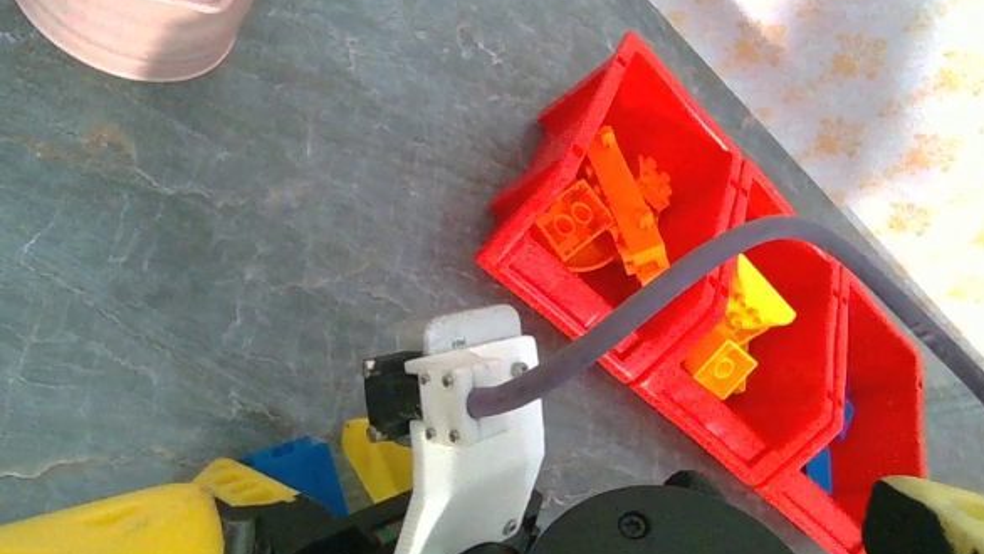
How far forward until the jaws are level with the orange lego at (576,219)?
0.280 m
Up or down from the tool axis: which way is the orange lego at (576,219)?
down
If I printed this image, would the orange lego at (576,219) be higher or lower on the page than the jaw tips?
higher
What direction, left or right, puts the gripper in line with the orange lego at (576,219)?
right
